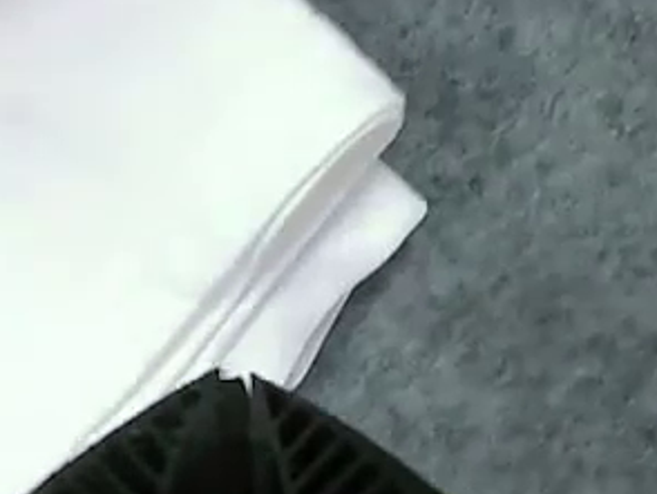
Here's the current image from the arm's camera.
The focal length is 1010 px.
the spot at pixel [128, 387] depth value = 19cm
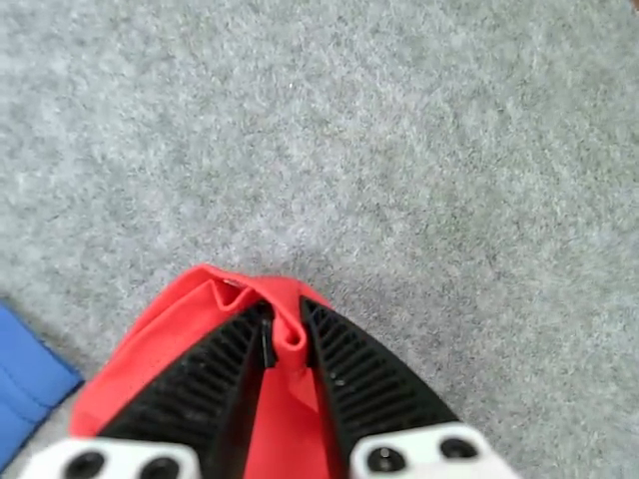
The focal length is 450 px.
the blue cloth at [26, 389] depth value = 14cm
